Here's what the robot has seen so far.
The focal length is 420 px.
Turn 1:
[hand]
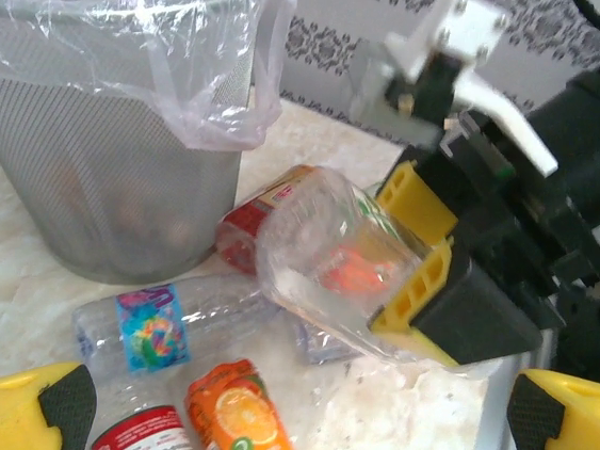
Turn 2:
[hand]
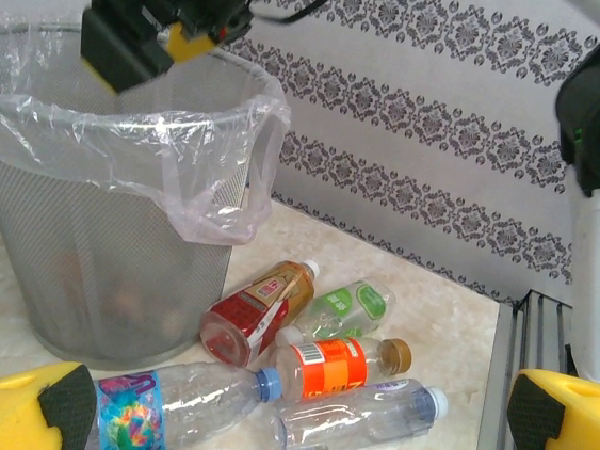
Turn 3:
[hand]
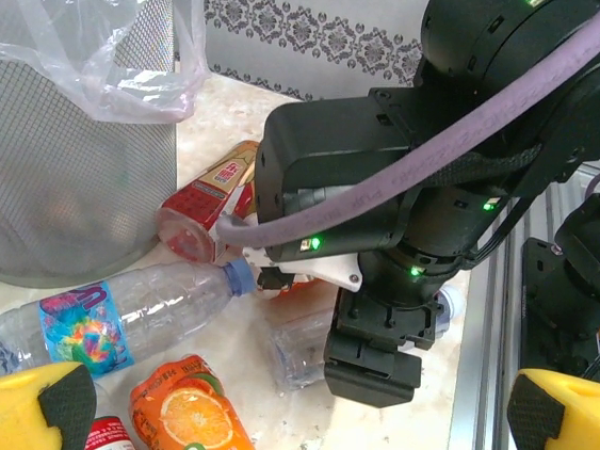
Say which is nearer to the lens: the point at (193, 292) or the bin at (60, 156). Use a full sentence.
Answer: Comparing how far the point at (193, 292) and the bin at (60, 156) are from the camera, the nearer is the bin at (60, 156).
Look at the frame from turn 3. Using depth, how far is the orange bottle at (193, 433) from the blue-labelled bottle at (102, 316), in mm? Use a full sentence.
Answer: The real-world distance between the orange bottle at (193, 433) and the blue-labelled bottle at (102, 316) is approximately 105 millimeters.
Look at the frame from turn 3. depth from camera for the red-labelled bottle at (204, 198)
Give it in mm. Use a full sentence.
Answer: The depth at the red-labelled bottle at (204, 198) is 389 millimeters.
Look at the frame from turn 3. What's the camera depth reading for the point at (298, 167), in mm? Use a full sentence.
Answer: The range from the camera to the point at (298, 167) is 158 millimeters.
